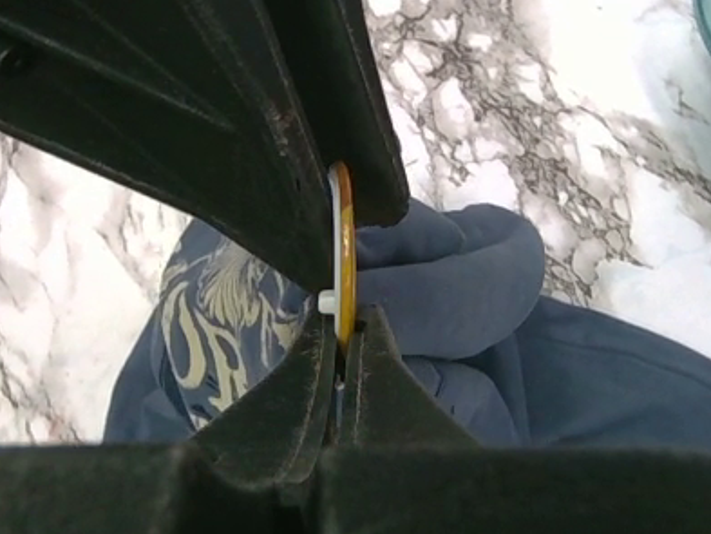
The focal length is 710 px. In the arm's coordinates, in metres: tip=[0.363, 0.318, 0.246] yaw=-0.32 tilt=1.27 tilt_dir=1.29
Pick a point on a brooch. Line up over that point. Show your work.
Brooch: pixel (342, 243)
Where the gripper would land: (346, 322)
Error right in the image: about 0.004 m
Error up in the image: about 0.008 m
Image right, in the arm's axes = (cos(yaw), sin(yaw)) = (cos(-0.32), sin(-0.32)) = (0.949, -0.315)
Image up, in the arm's axes = (-sin(yaw), cos(yaw)) = (0.315, 0.949)
Move = error right * image right + error up * image up = 0.004 * (0.949, -0.315) + 0.008 * (0.315, 0.949) = (0.006, 0.006) m
Goal = tip + move = (0.363, 0.318) + (0.006, 0.006) = (0.369, 0.324) m
Length of the move = sqrt(0.006^2 + 0.006^2) = 0.008 m
Lined up before the move (within 0.02 m)? 0.008 < 0.02, so yes
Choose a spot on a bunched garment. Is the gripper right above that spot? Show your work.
Bunched garment: pixel (643, 424)
Where the gripper would land: (346, 322)
Error right in the image: about 0.101 m
Error up in the image: about 0.003 m
Image right, in the arm's axes = (cos(yaw), sin(yaw)) = (cos(-0.32), sin(-0.32)) = (0.949, -0.315)
Image up, in the arm's axes = (-sin(yaw), cos(yaw)) = (0.315, 0.949)
Move = error right * image right + error up * image up = 0.101 * (0.949, -0.315) + 0.003 * (0.315, 0.949) = (0.097, -0.029) m
Goal = tip + move = (0.363, 0.318) + (0.097, -0.029) = (0.460, 0.289) m
Length of the move = sqrt(0.097^2 + (-0.029)^2) = 0.101 m
Lined up (within 0.02 m)? 0.101 >= 0.02, so no
